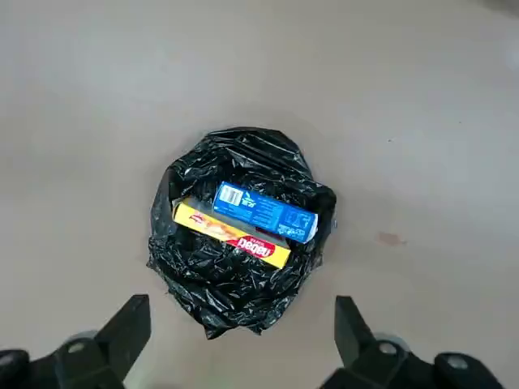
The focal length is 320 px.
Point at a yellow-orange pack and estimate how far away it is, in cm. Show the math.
Position in the image: (191, 214)
Opposite edges: (176, 206), (288, 255)
Apparent size = sqrt((288 - 176)^2 + (255 - 206)^2) = 122 px
Real size ≈ 20.0 cm
Depth = focal length * real size / apparent size = 320 * 20.0 / 122 = 52.5 cm
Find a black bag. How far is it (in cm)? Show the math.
Position in the image: (229, 289)
Opposite edges: (169, 288), (309, 171)
Apparent size = sqrt((309 - 169)^2 + (288 - 171)^2) = 182 px
Real size ≈ 33.6 cm
Depth = focal length * real size / apparent size = 320 * 33.6 / 182 = 59.1 cm
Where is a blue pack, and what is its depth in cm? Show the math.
Position in the image: (287, 220)
Opposite edges: (215, 195), (315, 231)
Apparent size = sqrt((315 - 215)^2 + (231 - 195)^2) = 106 px
Real size ≈ 18.7 cm
Depth = focal length * real size / apparent size = 320 * 18.7 / 106 = 56.5 cm
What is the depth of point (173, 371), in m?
0.67
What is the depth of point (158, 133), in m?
0.57
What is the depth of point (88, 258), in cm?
61.6
